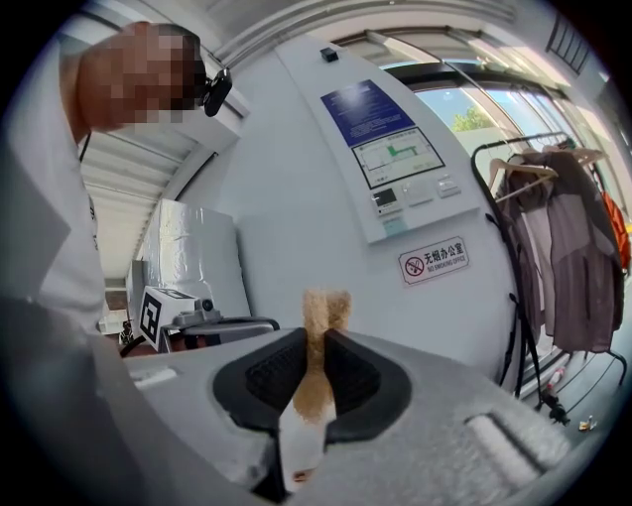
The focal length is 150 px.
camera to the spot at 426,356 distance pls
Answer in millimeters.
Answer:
It's roughly 52mm from the lens.
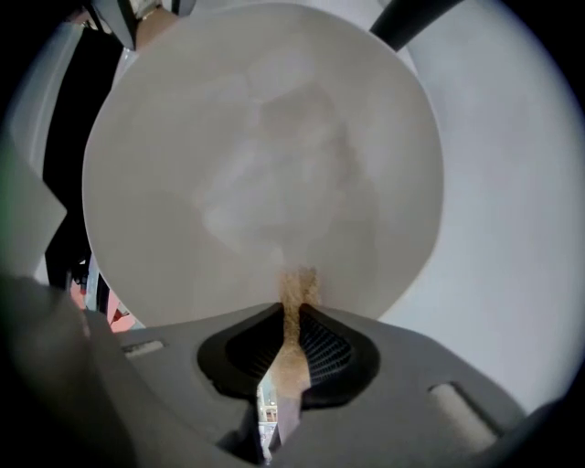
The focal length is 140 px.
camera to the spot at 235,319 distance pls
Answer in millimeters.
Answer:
It's roughly 70mm from the lens.
